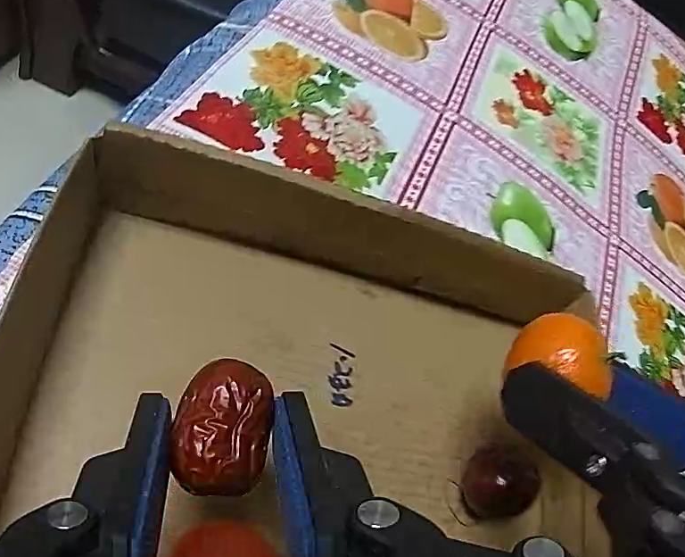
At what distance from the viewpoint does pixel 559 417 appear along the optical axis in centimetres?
12.9

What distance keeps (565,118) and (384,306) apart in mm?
222

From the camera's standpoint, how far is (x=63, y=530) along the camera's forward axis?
0.067m

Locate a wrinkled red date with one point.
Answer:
[222,442]

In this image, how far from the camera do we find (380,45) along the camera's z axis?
0.300m

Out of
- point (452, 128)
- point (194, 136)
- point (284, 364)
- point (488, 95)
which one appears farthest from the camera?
point (488, 95)

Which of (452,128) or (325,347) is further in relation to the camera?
(452,128)

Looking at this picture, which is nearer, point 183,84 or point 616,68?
point 183,84

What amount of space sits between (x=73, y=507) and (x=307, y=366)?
11.7 cm

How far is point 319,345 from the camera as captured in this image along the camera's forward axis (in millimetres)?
192

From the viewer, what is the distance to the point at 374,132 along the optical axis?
266 millimetres

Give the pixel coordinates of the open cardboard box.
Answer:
(247, 191)

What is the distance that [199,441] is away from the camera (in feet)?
0.356

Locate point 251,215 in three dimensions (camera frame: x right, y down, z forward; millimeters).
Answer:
(-32, -22, 189)

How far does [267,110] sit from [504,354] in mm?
152

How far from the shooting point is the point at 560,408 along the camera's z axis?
0.129 m

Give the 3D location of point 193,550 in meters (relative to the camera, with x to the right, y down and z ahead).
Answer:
(-0.034, 0.067, 0.120)

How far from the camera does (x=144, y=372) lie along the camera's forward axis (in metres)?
0.162

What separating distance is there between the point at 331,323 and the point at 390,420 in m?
0.041

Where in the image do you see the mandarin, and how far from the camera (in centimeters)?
(558, 360), 14.4 centimeters
